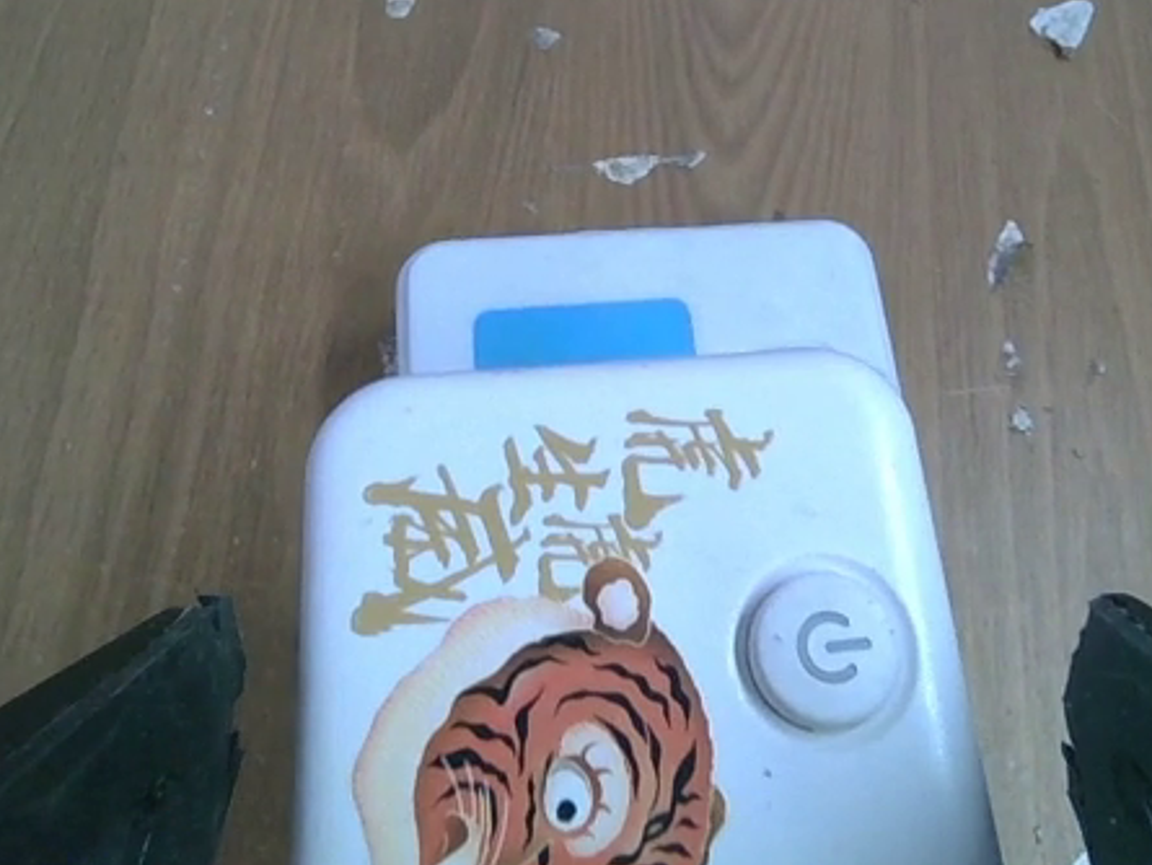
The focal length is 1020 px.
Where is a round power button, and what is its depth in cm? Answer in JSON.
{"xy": [829, 630], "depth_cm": 8.2}
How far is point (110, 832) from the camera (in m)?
0.077
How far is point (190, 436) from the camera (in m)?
0.175
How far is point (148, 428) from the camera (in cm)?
17.5
